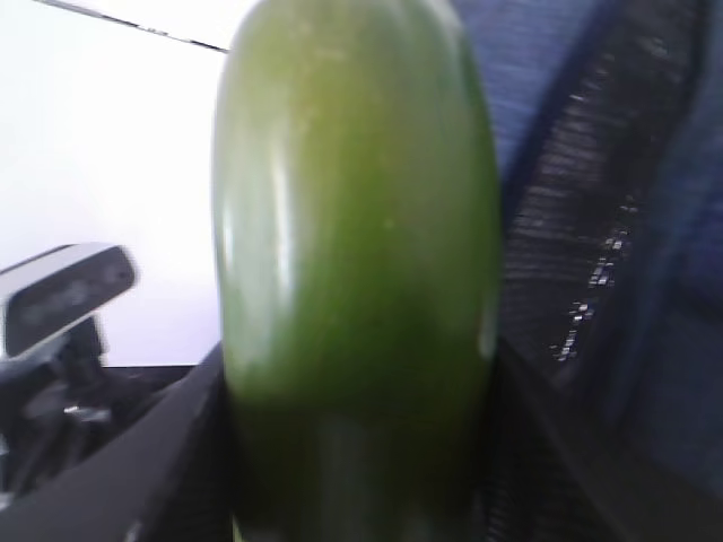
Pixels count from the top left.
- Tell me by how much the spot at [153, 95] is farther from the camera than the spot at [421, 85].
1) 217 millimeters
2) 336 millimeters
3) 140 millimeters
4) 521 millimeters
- 4) 521 millimeters
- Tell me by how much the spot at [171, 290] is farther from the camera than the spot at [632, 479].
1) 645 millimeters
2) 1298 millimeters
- 1) 645 millimeters
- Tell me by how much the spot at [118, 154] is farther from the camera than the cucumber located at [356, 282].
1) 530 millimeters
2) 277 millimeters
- 1) 530 millimeters
